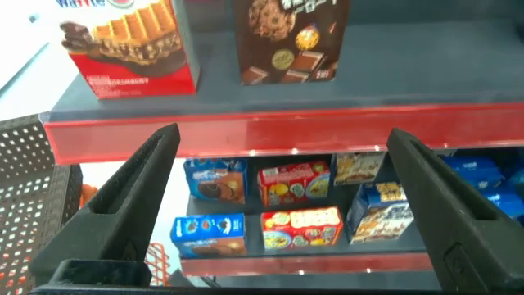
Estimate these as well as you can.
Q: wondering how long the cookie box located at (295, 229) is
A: In real life, the cookie box located at (295, 229) is about 15.1 cm long.
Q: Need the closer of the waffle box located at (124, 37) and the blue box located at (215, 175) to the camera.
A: Between the waffle box located at (124, 37) and the blue box located at (215, 175), the lens is nearest to the waffle box.
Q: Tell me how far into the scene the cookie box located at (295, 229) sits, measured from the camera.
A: The picture puts the cookie box located at (295, 229) at a depth of 49.9 cm.
